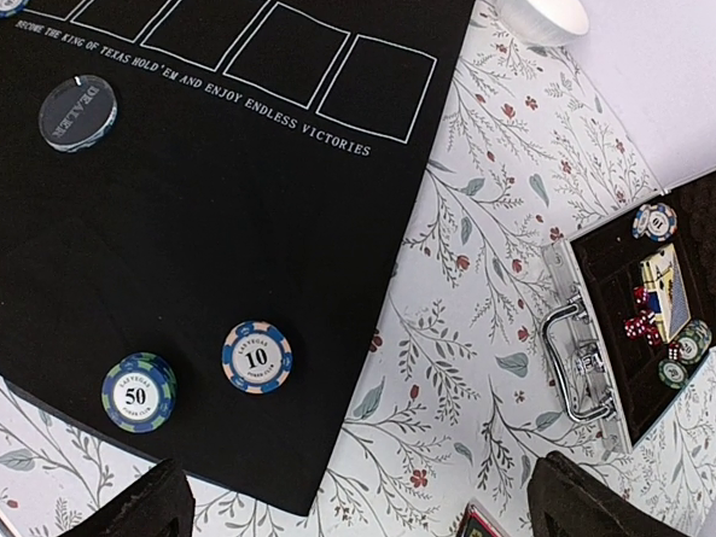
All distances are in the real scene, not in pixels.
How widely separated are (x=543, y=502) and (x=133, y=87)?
0.33 metres

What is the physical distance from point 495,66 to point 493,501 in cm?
39.5

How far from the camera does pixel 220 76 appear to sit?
10.62 inches

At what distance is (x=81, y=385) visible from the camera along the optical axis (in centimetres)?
20.2

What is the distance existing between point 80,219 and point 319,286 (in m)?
0.16

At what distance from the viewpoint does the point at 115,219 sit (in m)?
0.23

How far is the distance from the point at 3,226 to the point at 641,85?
2.037 ft

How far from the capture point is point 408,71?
1.010ft

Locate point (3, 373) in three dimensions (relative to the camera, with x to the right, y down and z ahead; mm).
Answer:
(-223, 65, 185)

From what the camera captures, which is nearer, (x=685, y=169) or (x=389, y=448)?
(x=389, y=448)

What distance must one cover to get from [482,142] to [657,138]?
270 millimetres

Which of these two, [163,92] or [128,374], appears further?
[163,92]

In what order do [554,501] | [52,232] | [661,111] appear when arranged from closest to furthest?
[554,501], [52,232], [661,111]

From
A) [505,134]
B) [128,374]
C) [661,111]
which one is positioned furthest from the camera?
[661,111]

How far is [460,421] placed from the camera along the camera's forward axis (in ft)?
0.90

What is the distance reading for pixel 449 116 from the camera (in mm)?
329

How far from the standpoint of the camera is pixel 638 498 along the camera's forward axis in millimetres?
317

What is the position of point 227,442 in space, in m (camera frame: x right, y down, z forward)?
(-0.078, 0.103, 0.222)

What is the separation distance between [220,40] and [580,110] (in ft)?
1.24

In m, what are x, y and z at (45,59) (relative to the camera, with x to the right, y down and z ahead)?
(-0.245, -0.165, 0.229)

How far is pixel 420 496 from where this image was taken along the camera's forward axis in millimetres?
253

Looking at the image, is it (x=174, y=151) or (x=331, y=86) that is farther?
(x=331, y=86)

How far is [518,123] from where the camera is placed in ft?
1.17
